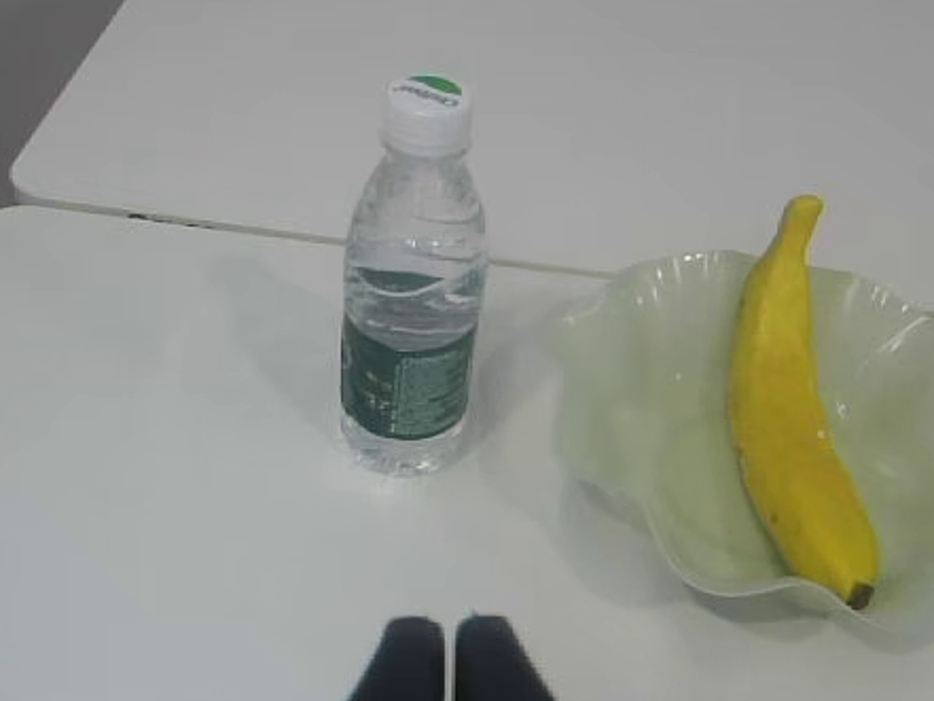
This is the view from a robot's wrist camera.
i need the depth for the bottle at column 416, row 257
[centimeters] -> 39.1 centimeters
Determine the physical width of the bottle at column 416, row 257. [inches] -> 2.1 inches
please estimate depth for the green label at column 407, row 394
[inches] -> 16.9 inches
